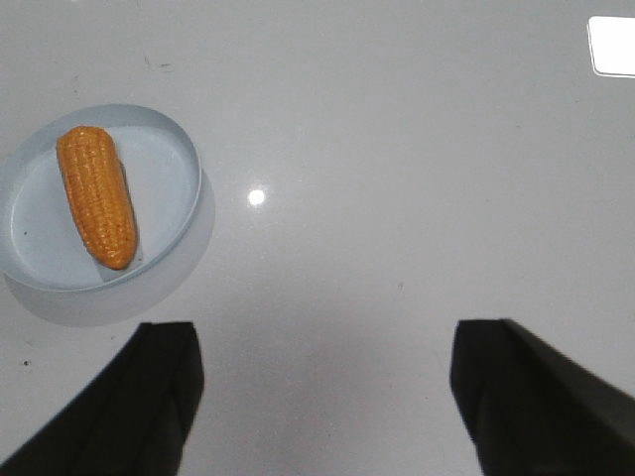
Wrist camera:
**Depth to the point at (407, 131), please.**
17.6in

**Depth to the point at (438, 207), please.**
16.1in

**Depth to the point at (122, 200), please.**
15.6in

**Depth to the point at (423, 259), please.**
15.3in

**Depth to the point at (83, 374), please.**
14.4in

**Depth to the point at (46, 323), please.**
15.1in

